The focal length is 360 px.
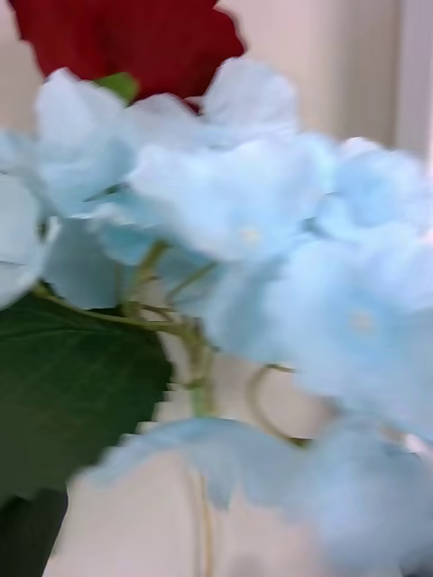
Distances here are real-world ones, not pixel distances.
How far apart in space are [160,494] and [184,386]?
74mm

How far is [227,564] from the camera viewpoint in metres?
0.229

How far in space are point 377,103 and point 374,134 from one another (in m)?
0.015

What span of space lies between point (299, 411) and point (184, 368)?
0.074m

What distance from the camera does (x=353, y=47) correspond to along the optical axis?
0.548 ft

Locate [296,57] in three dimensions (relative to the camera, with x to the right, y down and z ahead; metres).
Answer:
(0.040, -0.110, 0.166)

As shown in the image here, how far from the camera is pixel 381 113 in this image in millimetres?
174

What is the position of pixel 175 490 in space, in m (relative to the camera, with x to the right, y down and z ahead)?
(-0.022, 0.122, 0.213)

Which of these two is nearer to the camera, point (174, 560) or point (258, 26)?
point (258, 26)

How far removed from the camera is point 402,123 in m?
0.173

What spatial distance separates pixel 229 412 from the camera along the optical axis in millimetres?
205

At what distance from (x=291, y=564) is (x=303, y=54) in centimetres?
30.3

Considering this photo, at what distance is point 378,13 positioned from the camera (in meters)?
0.165

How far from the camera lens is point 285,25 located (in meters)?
0.163

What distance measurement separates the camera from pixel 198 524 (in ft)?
0.723
